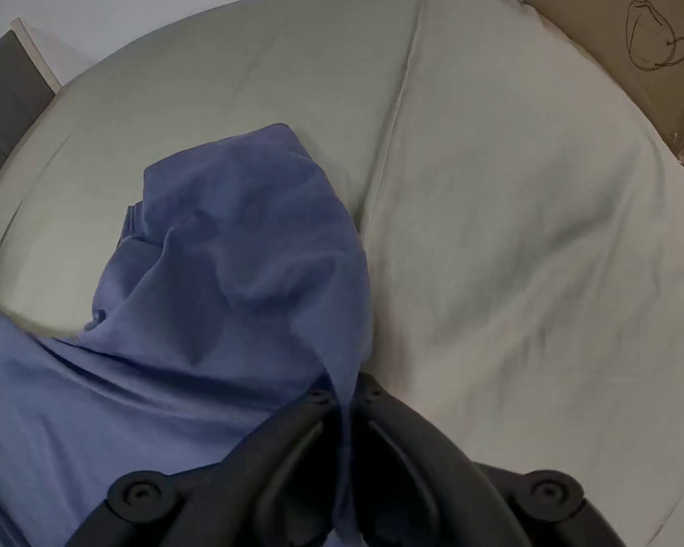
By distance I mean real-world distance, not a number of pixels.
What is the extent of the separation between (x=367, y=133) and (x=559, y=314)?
0.549 ft

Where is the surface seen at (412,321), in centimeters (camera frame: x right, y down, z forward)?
(3.3, 2.3, 13.1)

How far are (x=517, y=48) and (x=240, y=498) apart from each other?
18.02 inches

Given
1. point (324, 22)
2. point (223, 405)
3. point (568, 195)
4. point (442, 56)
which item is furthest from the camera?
point (324, 22)

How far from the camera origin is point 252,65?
251 mm

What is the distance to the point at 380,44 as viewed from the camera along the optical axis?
24.7 cm

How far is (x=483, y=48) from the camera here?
9.42 inches

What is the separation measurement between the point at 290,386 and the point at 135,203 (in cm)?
18.6

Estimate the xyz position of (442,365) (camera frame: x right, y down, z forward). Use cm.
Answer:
(4.6, 4.2, 12.2)

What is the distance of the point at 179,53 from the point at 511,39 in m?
0.502

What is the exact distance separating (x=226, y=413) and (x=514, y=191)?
0.203 meters

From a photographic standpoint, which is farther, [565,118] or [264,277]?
[565,118]

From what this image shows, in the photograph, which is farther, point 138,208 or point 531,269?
point 138,208

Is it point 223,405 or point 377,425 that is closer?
point 377,425

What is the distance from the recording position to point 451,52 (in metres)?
0.233

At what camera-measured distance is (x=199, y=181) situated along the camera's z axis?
0.506ft

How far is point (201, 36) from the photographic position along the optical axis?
0.342 m

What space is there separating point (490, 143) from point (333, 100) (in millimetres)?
128

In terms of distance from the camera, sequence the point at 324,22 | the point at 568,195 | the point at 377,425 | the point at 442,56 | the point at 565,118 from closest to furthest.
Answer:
the point at 377,425 < the point at 568,195 < the point at 565,118 < the point at 442,56 < the point at 324,22

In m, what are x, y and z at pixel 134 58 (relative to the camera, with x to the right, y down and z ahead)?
(-0.442, -0.447, 0.380)

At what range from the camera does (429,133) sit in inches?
7.08

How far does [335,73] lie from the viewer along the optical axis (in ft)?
0.732

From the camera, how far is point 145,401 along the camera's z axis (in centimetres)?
11.7
